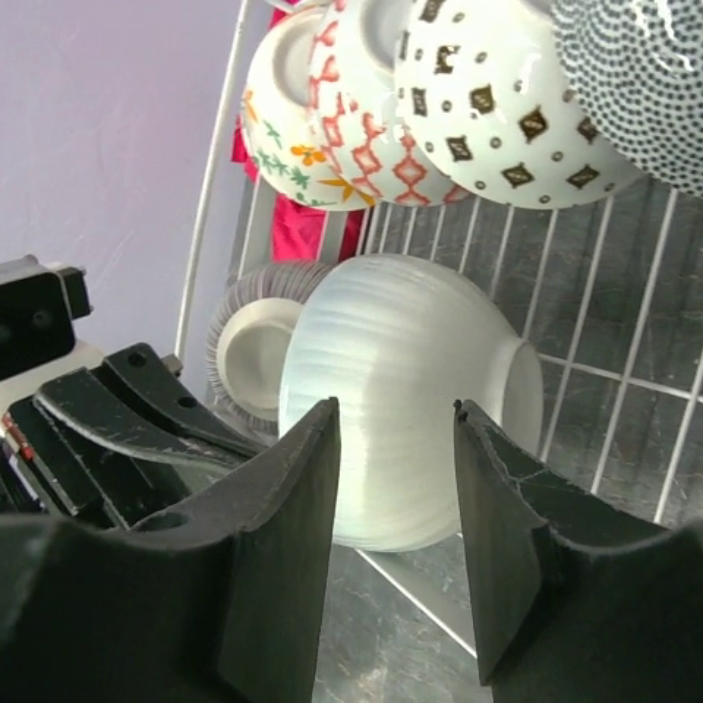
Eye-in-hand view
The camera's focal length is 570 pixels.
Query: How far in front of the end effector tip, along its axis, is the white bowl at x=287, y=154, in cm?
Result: For the fingertips to be even with the white bowl at x=287, y=154, the arm must advance 19.7cm.
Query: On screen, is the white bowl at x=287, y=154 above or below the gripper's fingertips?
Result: In the 2D image, the white bowl at x=287, y=154 is above the gripper's fingertips.
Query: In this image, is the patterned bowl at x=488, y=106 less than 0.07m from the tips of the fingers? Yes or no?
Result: No
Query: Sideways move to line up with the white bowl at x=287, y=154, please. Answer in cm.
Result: The side-to-side move that centers the gripper on the white bowl at x=287, y=154 is 5.9cm to the left.
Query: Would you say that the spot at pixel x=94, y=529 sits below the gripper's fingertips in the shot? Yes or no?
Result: Yes.
